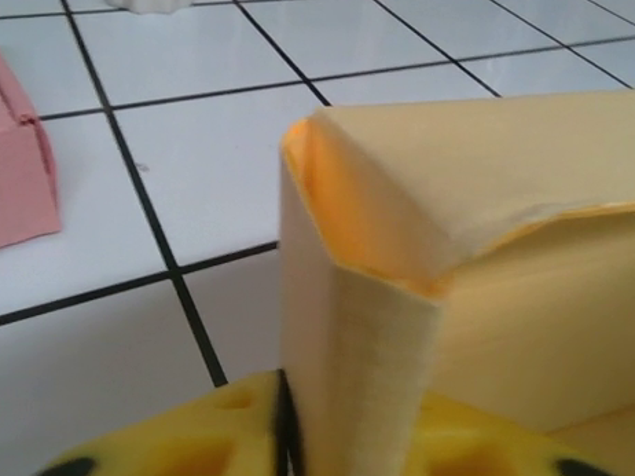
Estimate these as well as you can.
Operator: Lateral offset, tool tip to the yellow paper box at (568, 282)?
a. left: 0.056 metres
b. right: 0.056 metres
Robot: b
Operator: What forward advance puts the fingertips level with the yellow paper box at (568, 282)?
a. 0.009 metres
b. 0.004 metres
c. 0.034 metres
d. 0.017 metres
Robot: c
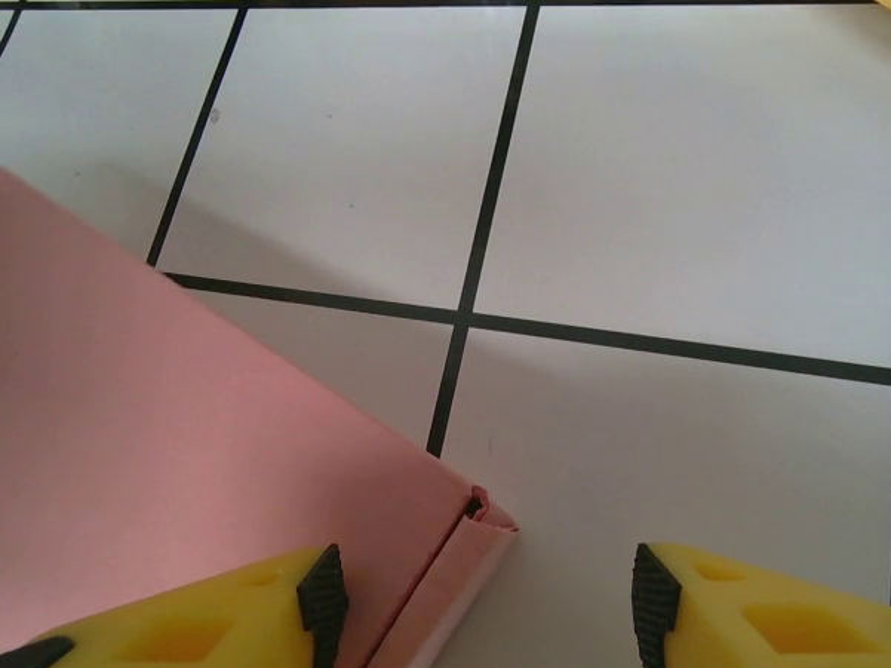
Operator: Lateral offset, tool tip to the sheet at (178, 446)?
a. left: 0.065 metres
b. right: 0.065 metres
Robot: a
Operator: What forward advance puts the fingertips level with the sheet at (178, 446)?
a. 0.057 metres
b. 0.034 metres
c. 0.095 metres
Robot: b
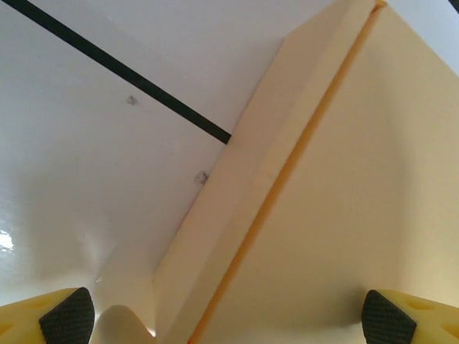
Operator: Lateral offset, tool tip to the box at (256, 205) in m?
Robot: right: 0.007 metres
